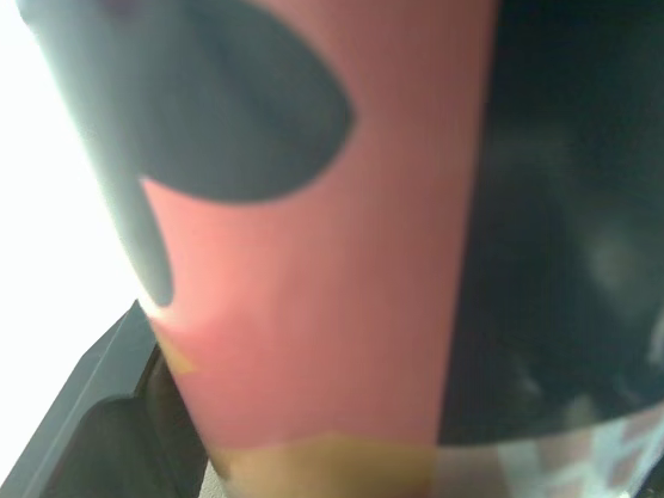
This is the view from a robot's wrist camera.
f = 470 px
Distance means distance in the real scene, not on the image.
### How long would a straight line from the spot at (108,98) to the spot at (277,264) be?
2.7 cm

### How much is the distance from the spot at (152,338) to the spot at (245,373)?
1.4 cm

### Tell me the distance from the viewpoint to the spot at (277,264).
5.7 cm

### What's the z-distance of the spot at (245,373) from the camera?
6.7 cm

